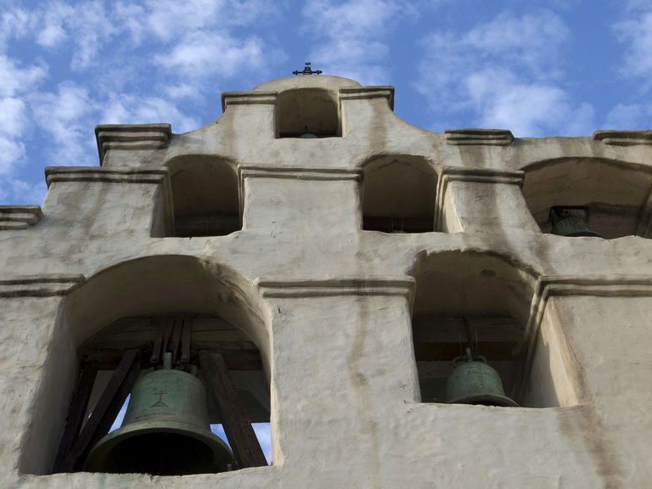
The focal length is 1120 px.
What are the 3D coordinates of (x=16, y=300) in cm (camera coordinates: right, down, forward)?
(-202, 36, 731)

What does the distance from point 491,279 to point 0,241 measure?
3512mm

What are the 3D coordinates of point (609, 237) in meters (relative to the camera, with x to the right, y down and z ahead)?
(2.44, -0.06, 9.71)

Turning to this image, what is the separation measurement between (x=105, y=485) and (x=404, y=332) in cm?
214

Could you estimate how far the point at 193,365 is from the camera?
7749mm

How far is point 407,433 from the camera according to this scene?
6205mm

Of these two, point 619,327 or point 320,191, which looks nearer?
point 619,327

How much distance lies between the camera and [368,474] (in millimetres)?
5900

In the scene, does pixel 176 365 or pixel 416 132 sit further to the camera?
pixel 416 132

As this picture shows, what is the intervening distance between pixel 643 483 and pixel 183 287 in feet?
11.6

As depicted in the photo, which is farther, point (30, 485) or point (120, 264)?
point (120, 264)

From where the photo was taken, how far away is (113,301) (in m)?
7.95

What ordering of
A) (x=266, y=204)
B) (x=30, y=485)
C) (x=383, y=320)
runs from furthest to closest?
(x=266, y=204), (x=383, y=320), (x=30, y=485)

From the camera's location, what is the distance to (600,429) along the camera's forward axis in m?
6.31

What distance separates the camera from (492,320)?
27.7 feet

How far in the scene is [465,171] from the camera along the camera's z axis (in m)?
9.03

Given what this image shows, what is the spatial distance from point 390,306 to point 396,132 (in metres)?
2.85

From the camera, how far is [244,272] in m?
7.56

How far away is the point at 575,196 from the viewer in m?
9.68

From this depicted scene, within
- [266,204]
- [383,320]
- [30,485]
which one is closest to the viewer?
[30,485]

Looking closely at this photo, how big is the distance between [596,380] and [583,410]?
328mm

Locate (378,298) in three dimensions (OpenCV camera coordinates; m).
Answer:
(0.34, 0.35, 7.32)

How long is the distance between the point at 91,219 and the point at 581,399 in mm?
3817
